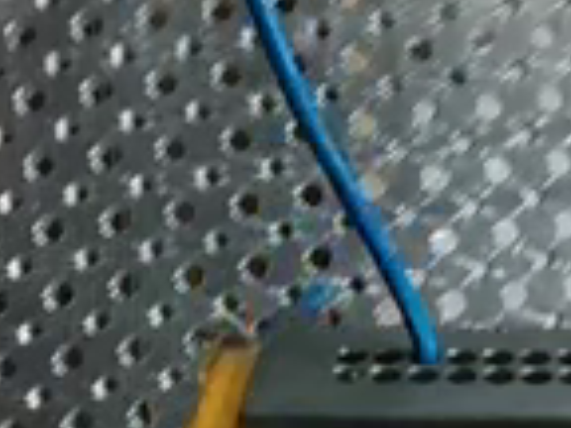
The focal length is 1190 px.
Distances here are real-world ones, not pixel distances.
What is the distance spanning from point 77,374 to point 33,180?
0.062 metres

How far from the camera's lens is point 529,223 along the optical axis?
38.0 centimetres

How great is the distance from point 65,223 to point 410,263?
0.354 ft

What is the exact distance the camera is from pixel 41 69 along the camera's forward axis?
39.1 centimetres

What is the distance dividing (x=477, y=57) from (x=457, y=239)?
59 millimetres

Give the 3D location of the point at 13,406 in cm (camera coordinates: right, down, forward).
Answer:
(-8.4, 6.0, 38.4)

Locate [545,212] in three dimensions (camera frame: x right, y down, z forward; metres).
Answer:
(0.083, -0.001, 0.380)

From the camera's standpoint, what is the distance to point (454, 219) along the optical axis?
0.381 metres

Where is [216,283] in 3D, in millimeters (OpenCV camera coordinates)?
(-22, 22, 383)

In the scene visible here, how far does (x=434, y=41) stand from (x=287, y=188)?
0.217 ft

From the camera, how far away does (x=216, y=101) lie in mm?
386

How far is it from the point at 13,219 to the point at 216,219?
6.2cm

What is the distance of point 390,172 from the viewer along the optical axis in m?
0.383

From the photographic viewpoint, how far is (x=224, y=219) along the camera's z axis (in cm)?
38.4

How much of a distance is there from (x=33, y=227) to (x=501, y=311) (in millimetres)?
149

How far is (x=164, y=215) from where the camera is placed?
386mm

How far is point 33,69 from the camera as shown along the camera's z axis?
39.1 cm

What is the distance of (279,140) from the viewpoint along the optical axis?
384mm
